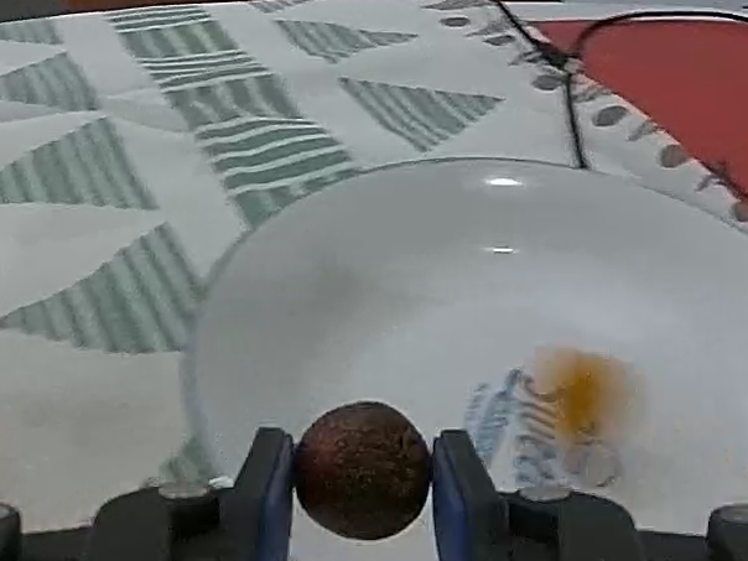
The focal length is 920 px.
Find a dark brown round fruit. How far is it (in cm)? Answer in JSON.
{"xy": [359, 460], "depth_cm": 13.3}
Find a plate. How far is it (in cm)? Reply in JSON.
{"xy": [414, 286], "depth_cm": 29.6}
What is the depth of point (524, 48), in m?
0.49
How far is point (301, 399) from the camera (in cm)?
25.2
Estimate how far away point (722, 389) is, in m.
0.28
